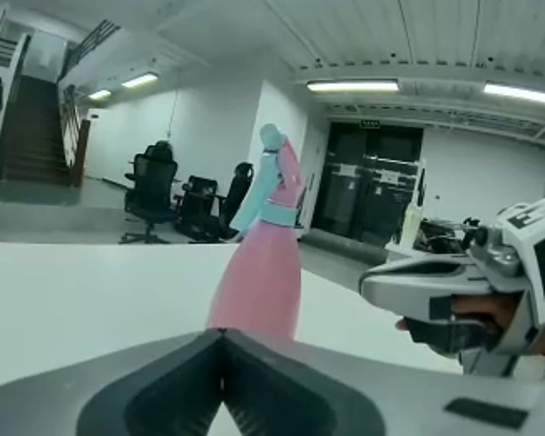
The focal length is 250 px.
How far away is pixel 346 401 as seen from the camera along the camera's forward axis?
6.1cm

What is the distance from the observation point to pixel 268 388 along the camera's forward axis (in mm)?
78

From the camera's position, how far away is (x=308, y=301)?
0.45m

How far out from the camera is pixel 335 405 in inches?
2.34

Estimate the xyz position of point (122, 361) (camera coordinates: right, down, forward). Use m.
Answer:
(-0.047, 0.049, 0.068)

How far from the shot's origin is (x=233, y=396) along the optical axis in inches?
3.78

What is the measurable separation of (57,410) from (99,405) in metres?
0.01

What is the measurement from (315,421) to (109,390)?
0.189 feet

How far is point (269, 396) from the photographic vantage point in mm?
77

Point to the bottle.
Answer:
[261,256]

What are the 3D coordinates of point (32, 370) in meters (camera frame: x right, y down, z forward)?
(-0.187, 0.132, 0.131)

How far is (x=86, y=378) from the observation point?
0.179 feet

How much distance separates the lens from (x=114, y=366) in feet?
0.21
